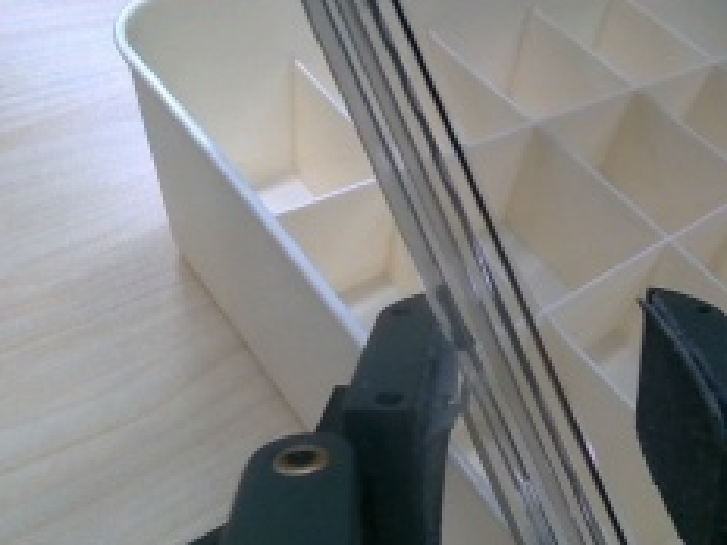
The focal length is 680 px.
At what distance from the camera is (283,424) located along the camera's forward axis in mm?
203

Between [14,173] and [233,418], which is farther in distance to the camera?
[14,173]

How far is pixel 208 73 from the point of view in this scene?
0.22 m

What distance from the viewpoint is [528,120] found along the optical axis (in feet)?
0.76

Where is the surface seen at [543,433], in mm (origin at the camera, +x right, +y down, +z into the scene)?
(22, 20, 80)

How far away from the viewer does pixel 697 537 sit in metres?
0.07

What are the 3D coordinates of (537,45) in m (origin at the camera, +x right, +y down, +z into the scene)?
(0.075, -0.098, 0.289)

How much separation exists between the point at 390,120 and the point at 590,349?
154 mm

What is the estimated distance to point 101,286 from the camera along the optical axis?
0.755 feet

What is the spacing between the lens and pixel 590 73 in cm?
27.1

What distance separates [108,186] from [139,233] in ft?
0.08

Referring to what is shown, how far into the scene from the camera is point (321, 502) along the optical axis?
0.210 ft

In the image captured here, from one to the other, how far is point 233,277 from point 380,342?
0.364ft

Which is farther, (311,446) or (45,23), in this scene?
(45,23)

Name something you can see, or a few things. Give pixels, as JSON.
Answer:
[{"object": "tray wall", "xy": [205, 133]}]

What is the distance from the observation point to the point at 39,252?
0.24 metres

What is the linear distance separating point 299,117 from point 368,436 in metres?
0.19

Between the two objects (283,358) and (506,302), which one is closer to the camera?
(506,302)
